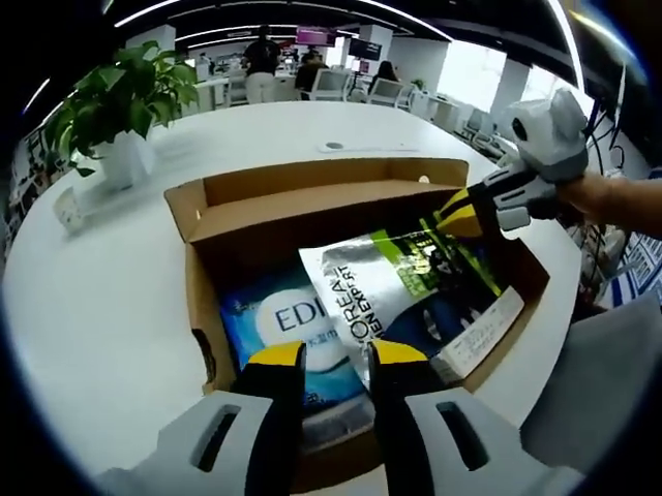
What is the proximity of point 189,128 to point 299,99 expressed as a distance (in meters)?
2.38

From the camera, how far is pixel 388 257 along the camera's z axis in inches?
6.94

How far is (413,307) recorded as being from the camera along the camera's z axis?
0.16m

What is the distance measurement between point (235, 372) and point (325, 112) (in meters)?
0.82

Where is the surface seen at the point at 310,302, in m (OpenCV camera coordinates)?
(-0.021, 0.044, 0.167)

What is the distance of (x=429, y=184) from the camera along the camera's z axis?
0.885ft

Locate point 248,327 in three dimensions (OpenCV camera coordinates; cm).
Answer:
(-6.7, 6.1, 14.7)

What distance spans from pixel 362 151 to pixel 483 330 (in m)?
0.44

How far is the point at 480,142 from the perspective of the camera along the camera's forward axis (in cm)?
288.8

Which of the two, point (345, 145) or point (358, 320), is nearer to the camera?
point (358, 320)

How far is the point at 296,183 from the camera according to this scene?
290mm

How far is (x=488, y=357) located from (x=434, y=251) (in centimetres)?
10.7

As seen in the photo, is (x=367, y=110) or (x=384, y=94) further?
(x=384, y=94)

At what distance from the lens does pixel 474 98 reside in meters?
3.43

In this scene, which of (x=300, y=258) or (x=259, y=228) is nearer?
(x=259, y=228)

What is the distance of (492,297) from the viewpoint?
165 millimetres

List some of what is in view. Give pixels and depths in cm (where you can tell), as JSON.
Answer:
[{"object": "silver pouch", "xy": [398, 295], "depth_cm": 16.0}, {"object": "box", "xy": [259, 202]}]

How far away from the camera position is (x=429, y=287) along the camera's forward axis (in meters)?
0.17
